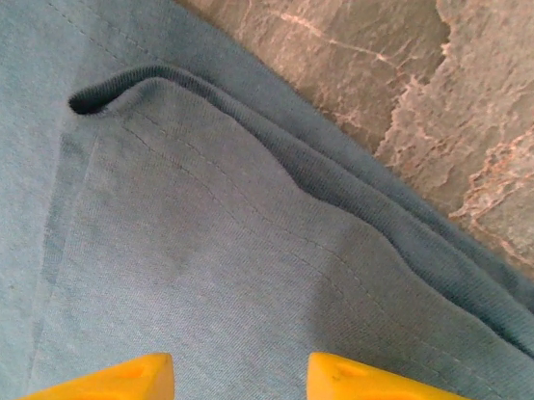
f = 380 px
Question: How far ahead of your fingertips is the fabric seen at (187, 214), counting only the way the gripper faces? Tell me briefly.
Answer: 2.9 cm more.

Question: How far to the left or right of where the gripper is pointing is the fabric? Answer in a sentence.
Answer: That's 1.5 cm to the left.

Question: My hand camera: how far up or down to the fabric from my aim? Tell me briefly.
Answer: 2.9 cm up relative to the gripper axis.

